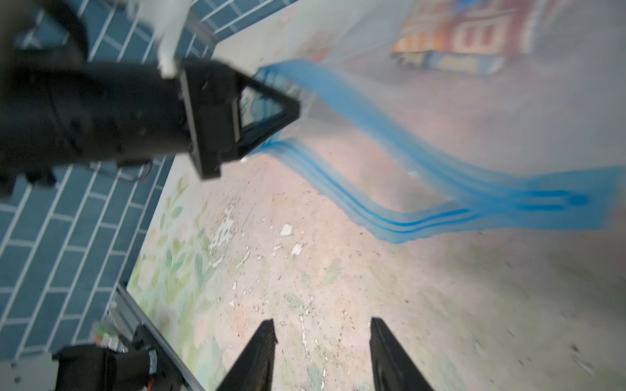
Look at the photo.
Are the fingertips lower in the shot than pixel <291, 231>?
yes
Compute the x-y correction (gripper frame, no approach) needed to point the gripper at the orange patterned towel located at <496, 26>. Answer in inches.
7.7 in right, then 5.6 in up
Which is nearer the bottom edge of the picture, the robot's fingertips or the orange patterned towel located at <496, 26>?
the robot's fingertips
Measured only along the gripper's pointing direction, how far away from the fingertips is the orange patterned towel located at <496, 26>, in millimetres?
236 mm
